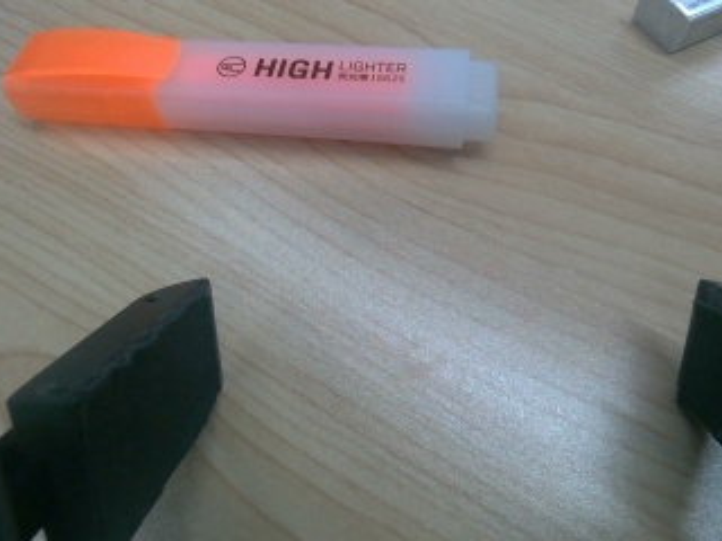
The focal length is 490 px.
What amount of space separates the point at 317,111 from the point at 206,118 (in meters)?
0.03

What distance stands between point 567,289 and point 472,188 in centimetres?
3.3

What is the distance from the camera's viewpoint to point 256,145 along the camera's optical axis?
128mm

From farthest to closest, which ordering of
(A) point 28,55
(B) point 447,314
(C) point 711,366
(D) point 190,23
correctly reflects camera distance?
(D) point 190,23 → (A) point 28,55 → (B) point 447,314 → (C) point 711,366

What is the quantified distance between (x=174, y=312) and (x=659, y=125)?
12.3 centimetres

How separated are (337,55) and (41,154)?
80 millimetres

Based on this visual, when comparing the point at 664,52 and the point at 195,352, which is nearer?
the point at 195,352

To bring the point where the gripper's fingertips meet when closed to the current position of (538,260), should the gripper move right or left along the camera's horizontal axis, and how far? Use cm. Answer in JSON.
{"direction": "right", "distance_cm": 2.1}

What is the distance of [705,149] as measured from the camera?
0.382ft

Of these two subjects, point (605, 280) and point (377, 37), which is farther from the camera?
point (377, 37)

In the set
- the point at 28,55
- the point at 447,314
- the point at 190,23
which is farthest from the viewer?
the point at 190,23

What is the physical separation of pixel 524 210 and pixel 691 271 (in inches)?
1.53

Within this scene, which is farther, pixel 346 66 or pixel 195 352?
pixel 346 66

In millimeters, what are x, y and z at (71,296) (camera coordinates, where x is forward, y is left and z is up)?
(112, 63, -6)

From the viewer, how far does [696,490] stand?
0.08 meters

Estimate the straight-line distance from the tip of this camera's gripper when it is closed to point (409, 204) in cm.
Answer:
2.4

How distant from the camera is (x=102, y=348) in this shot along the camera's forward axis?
0.217 ft

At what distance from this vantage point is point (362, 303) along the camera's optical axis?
0.10 m

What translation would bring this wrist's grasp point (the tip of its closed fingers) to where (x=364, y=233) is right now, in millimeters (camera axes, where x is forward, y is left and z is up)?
(2, 18, 15)

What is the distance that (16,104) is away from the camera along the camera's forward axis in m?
0.13

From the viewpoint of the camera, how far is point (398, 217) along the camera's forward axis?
11.5 centimetres

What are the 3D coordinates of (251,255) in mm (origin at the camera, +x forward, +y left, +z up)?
(113, 24, 3)

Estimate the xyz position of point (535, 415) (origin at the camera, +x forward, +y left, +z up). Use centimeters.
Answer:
(9.1, -3.4, -2.8)

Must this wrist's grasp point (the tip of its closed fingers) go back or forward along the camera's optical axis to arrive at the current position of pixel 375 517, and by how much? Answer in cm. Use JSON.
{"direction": "back", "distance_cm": 2.5}

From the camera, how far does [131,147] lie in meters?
0.13

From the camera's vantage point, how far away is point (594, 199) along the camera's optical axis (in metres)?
0.11
